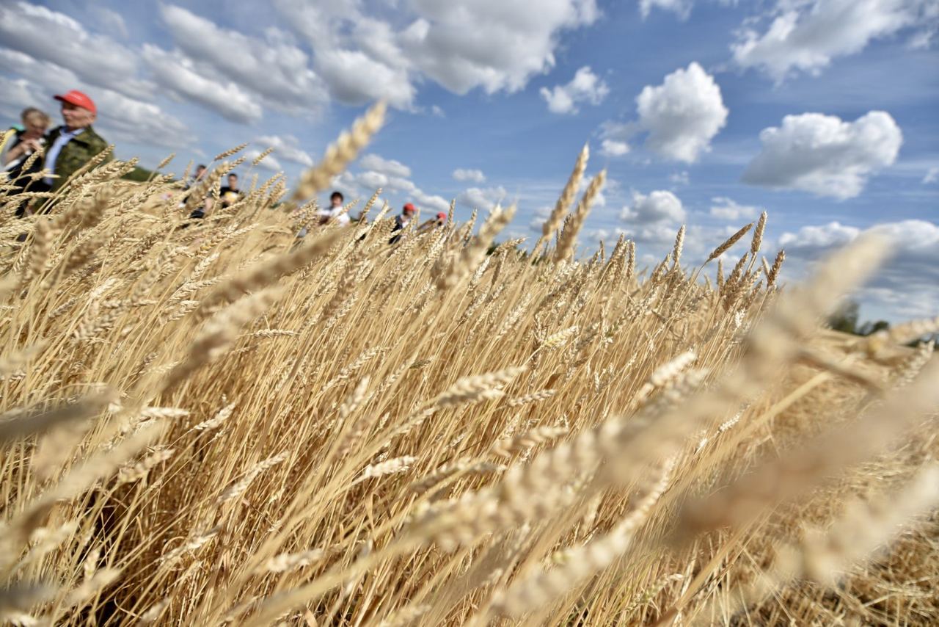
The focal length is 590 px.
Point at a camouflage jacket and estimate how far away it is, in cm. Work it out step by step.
Location: (74, 153)
Edge pixels: (53, 178), (97, 133)
Span in pixels = √((97 − 53)² + (178 − 133)²) = 63 px
Actual span ≈ 39.7 cm
Depth = focal length × actual span ÷ span in pixels = 590 × 39.7 ÷ 63 = 371.8 cm
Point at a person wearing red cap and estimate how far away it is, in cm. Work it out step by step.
Location: (72, 139)
Edge pixels: (56, 190), (84, 94)
Span in pixels = √((84 − 56)² + (190 − 94)²) = 100 px
Actual span ≈ 62.3 cm
Depth = focal length × actual span ÷ span in pixels = 590 × 62.3 ÷ 100 = 367.6 cm
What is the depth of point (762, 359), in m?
0.822
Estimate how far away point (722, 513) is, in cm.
85.3
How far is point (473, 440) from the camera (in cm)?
166.5
